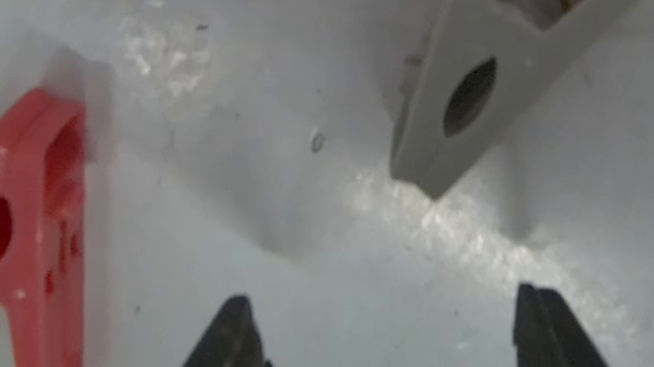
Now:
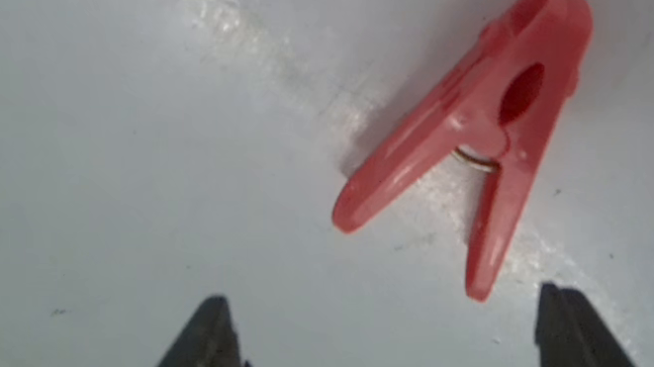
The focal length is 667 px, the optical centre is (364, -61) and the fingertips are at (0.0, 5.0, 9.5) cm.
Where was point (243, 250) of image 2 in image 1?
out of view
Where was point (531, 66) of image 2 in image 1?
out of view
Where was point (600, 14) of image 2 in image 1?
[103, 118]
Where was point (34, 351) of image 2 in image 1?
out of view
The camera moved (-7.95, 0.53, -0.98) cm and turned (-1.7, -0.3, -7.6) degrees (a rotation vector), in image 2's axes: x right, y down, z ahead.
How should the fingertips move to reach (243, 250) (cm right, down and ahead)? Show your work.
Match in image 1: out of view, so can't triangulate
Estimated depth ~ 13.2 cm
Right of the camera ~ -2.4 cm
Down from the camera ~ 5.8 cm
Offset = (right, down, depth) - fingertips = (-2.4, 5.8, 13.2) - (0.0, 5.0, 9.5) = (-2.4, 0.8, 3.7) cm
Would the fingertips close on that exact spot? no
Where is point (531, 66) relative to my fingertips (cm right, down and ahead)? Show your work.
Match in image 1: out of view, so can't triangulate
Estimated depth ~ 10.7 cm
Right of the camera = (x - centre x) * depth / focal length = (531 - 364) * 10.7 / 667 = 2.7 cm
Down from the camera = (y - centre y) * depth / focal length = (66 - (-61)) * 10.7 / 667 = 2.0 cm
Offset = (right, down, depth) - fingertips = (2.7, 2.0, 10.7) - (0.0, 5.0, 9.5) = (2.7, -3.0, 1.2) cm
Would the fingertips close on that exact spot? no
